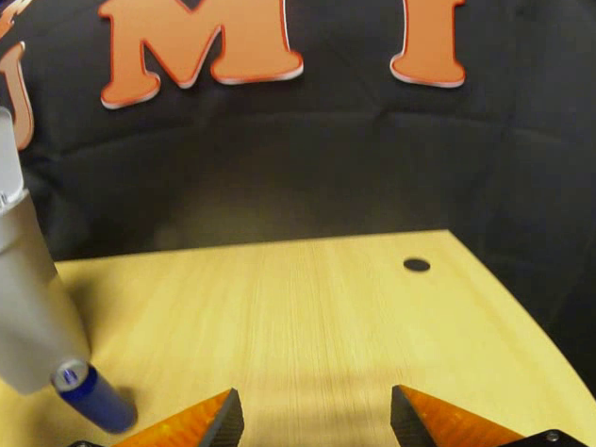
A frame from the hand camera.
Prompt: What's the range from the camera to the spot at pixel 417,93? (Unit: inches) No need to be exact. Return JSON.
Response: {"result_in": 19}

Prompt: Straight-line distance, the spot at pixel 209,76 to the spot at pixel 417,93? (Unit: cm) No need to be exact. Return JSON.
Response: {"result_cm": 37}

